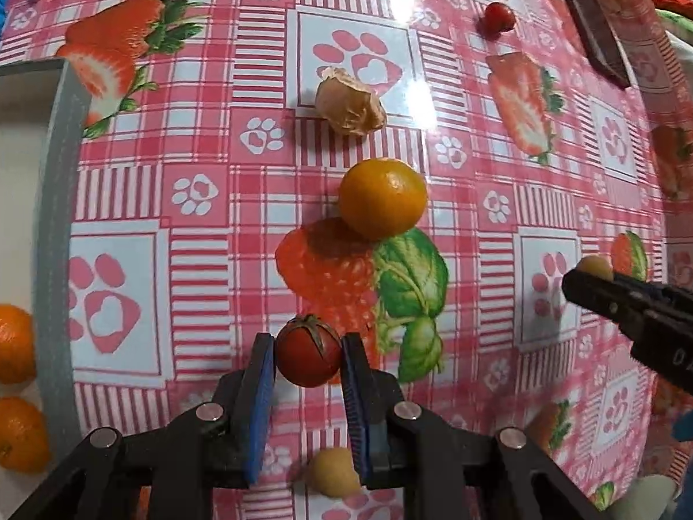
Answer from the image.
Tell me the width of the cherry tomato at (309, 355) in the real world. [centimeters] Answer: 2.2 cm or so.
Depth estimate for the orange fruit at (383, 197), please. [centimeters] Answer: 13.0 cm or so.
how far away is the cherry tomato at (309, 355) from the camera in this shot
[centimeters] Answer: Close to 10.7 cm.
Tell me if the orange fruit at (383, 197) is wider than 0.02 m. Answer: Yes.
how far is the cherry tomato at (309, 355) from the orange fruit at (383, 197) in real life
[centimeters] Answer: Somewhere around 6.4 cm.
